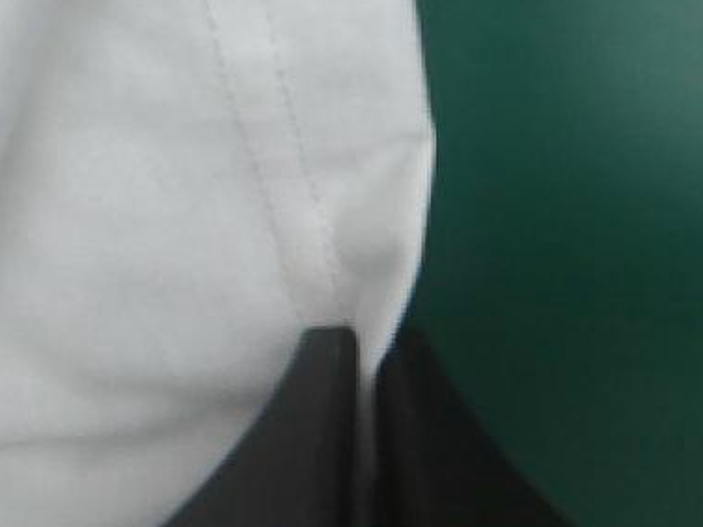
**Question:** depth of the spot at pixel 312,291
**Answer:** 0.122 m

**Question:** Estimate the camera's range to the spot at pixel 15,319.
**Answer:** 0.130 m

**Question:** What distance is the spot at pixel 569,246 from the camera at?
**Answer:** 0.120 m

**Question:** Estimate, in the real 3D scene, the distance from the spot at pixel 569,246 to the spot at pixel 312,291.
**Answer:** 0.034 m

**Question:** What's the distance from my viewpoint to the spot at pixel 10,464?
**Answer:** 0.139 m

